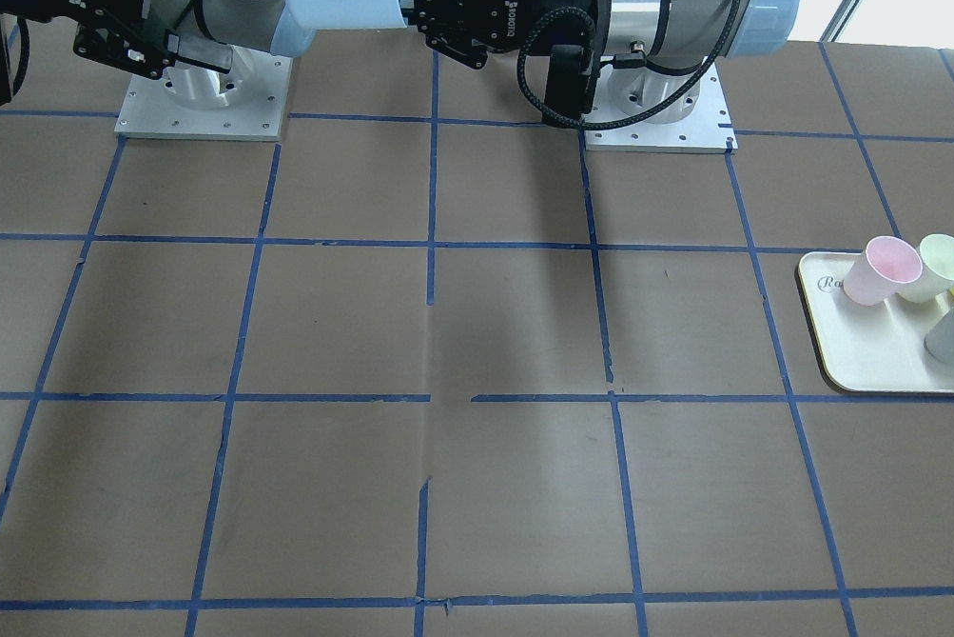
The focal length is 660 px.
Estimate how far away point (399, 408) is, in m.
0.84
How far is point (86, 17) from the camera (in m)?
0.45
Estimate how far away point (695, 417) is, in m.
0.86
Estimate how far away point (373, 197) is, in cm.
100.5
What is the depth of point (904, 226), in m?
1.03
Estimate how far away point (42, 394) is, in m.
0.83
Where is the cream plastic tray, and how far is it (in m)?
(883, 347), 0.914 m
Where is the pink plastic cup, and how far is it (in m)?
(885, 263), 0.936 m
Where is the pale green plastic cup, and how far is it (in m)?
(945, 259), 0.931 m
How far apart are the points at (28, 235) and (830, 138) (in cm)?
125.3
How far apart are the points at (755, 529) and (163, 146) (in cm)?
100.8
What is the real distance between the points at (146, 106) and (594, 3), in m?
0.84
